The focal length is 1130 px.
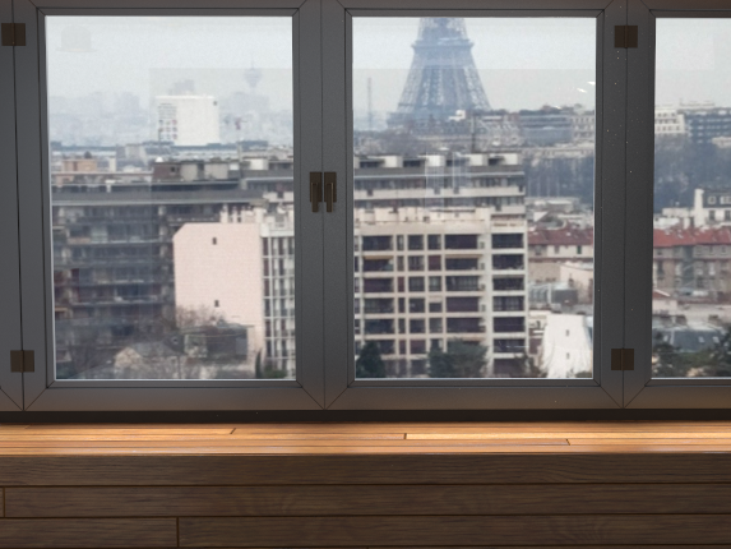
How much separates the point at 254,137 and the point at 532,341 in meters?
1.10

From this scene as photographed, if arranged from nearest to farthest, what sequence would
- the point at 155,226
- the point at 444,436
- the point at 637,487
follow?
the point at 637,487
the point at 444,436
the point at 155,226

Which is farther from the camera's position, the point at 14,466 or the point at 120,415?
the point at 120,415

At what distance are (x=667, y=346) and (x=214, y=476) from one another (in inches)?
58.4

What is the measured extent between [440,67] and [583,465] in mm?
1322

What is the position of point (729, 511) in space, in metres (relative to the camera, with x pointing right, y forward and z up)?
(1.03, 3.15, -0.67)

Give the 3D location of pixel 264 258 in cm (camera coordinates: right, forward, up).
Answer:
(-32, 365, 5)

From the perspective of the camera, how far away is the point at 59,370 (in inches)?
146

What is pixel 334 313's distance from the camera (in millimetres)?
3632

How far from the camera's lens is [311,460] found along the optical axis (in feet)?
10.5

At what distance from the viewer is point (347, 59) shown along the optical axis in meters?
3.59

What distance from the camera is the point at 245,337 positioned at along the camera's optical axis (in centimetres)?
367

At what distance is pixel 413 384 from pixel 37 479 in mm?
1161

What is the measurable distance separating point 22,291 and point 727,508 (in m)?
2.26

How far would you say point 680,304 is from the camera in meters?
3.58

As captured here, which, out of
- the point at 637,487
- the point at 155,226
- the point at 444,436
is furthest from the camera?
the point at 155,226

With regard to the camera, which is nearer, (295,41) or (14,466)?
(14,466)

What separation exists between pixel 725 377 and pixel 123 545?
6.32 feet

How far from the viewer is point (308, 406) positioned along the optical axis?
12.0ft

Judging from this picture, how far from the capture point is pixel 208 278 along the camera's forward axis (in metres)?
3.67

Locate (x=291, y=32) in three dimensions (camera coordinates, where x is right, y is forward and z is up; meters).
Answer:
(-0.23, 3.60, 0.76)

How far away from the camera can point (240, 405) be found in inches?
144
